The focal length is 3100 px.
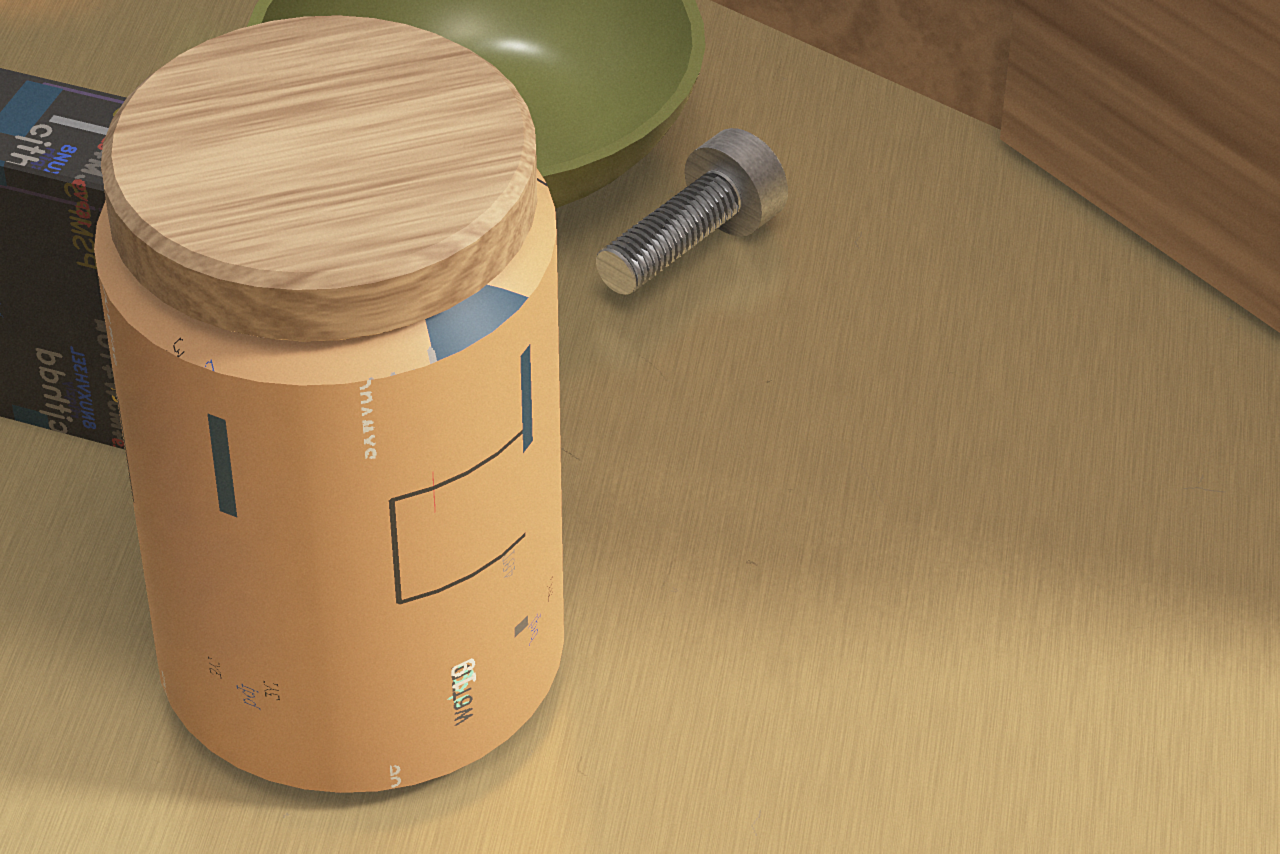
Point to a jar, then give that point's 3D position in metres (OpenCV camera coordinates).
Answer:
[339, 397], at (-0.050, -0.005, 0.511)

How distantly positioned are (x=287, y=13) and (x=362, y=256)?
0.24 meters

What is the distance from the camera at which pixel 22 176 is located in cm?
60.9

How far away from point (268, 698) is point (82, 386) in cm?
11.0

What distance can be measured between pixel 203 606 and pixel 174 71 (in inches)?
3.78

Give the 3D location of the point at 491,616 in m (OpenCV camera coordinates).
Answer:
(-0.027, 0.034, 0.564)

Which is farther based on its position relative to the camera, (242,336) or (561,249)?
(561,249)

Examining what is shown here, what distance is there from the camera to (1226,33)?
650 millimetres

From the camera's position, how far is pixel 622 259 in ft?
2.22

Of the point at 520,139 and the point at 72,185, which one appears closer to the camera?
the point at 520,139

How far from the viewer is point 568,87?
740 mm

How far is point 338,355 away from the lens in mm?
509

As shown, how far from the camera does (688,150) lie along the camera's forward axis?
2.393 feet

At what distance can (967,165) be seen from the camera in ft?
2.38

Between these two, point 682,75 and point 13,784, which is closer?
point 13,784

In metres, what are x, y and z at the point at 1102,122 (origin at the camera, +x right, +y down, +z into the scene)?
(0.104, -0.068, 0.695)

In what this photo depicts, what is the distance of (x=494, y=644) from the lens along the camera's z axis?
1.867ft

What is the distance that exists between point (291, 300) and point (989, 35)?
26.9cm
